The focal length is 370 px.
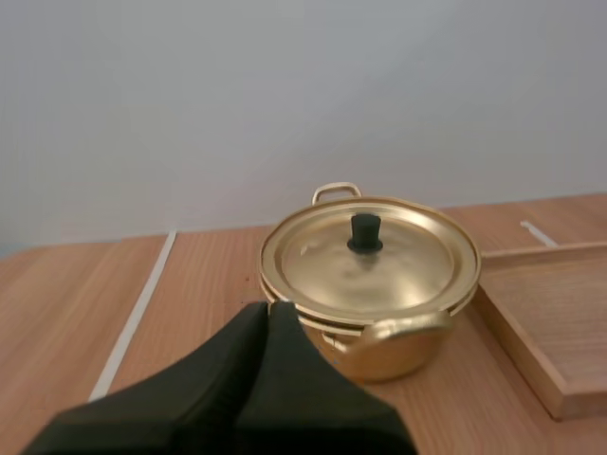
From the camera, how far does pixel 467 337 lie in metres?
0.300

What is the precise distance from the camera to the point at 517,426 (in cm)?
23.3

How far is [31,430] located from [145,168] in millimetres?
289

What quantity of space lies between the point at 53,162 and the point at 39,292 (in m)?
0.154

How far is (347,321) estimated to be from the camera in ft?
0.719

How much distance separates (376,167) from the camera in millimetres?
470

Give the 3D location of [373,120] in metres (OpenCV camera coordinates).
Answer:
(0.075, -0.127, 0.441)

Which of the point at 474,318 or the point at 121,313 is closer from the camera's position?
the point at 474,318

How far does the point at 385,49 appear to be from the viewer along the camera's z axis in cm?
40.3

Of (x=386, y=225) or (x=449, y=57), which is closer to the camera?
(x=386, y=225)

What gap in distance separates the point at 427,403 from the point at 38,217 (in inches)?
19.55

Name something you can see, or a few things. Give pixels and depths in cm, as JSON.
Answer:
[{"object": "pot", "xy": [378, 328], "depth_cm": 19.9}, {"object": "knob", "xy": [365, 233], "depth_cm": 27.3}]

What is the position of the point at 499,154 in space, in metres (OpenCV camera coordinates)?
(0.244, -0.094, 0.474)

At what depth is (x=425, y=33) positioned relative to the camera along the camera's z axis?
39.9 cm

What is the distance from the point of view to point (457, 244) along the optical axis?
0.289 meters

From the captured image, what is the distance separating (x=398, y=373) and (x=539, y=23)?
40.5 centimetres

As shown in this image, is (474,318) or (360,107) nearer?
(474,318)

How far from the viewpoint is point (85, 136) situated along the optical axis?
0.423 m
